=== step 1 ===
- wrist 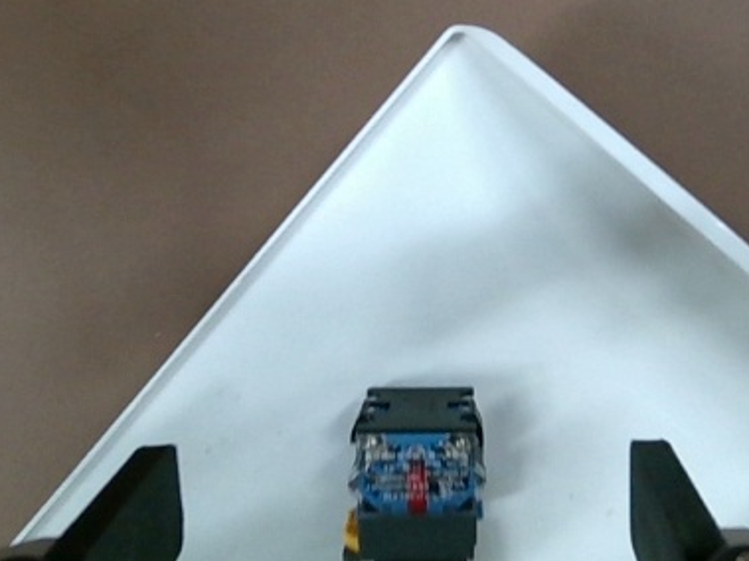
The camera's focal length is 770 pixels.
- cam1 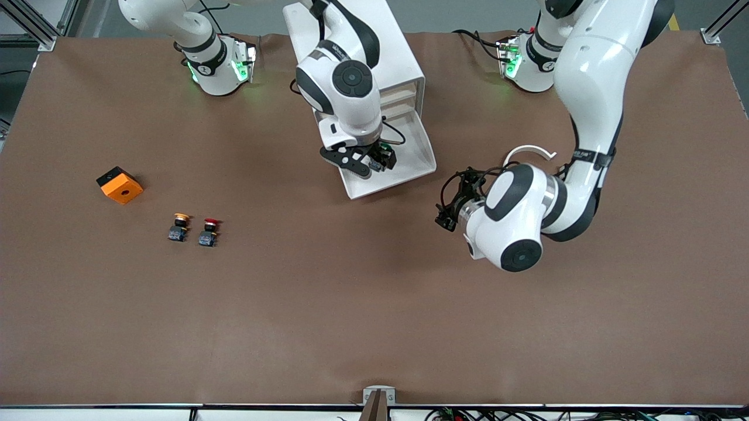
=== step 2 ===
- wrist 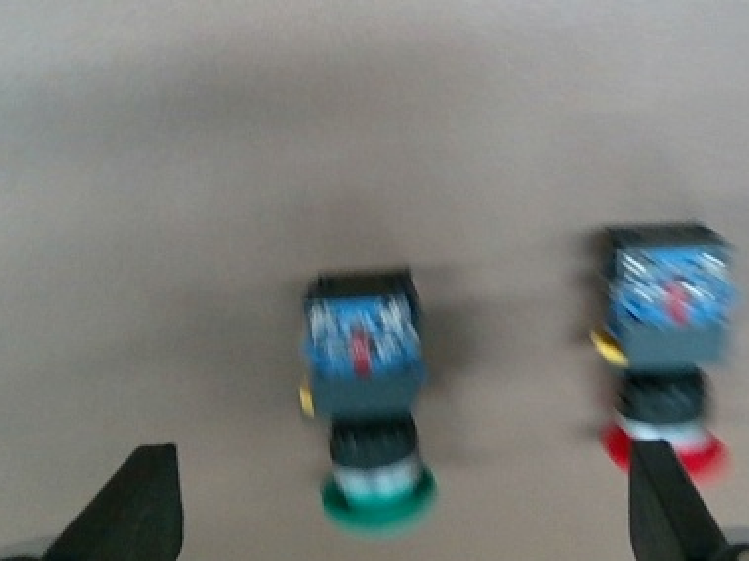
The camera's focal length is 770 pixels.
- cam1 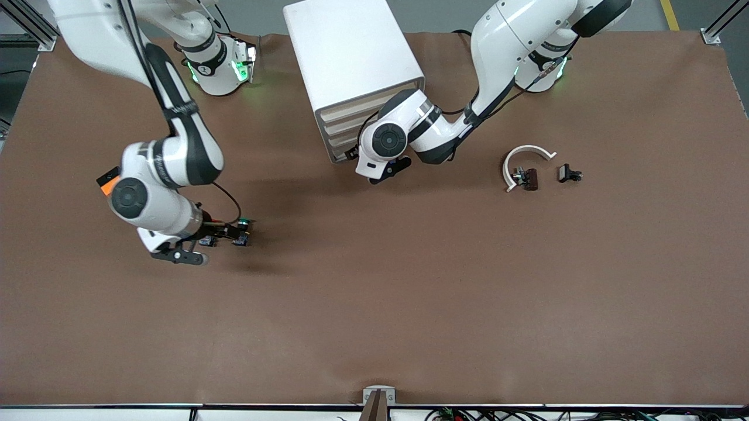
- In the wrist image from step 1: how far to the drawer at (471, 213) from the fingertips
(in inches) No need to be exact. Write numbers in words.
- Three inches.
